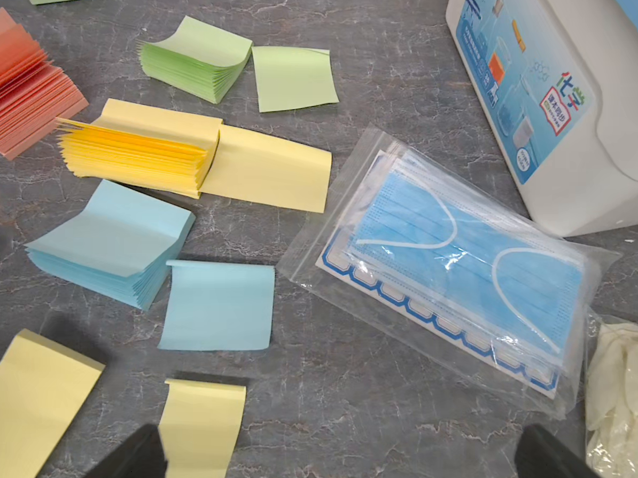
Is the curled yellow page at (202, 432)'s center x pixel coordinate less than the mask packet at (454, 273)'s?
Yes
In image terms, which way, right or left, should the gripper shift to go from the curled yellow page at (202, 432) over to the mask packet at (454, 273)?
Right
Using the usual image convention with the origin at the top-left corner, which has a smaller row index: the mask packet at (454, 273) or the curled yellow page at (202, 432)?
The mask packet
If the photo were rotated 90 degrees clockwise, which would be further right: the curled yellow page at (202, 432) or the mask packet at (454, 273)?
The mask packet
